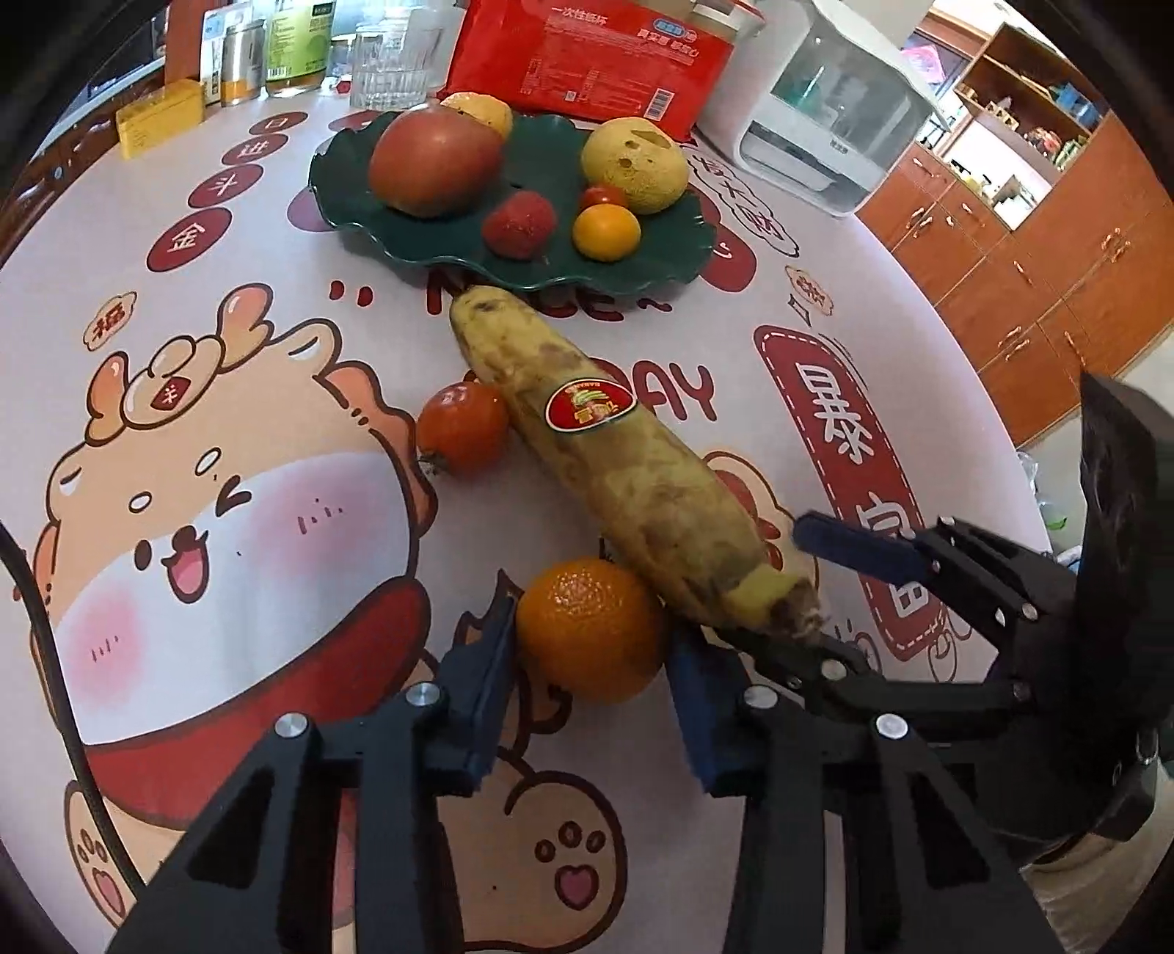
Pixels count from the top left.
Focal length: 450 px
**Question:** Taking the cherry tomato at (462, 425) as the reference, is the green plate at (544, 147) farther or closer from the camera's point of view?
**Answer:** Farther

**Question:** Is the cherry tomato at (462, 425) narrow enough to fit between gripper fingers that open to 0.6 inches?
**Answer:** No

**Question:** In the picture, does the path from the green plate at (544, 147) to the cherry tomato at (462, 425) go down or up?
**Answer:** Down

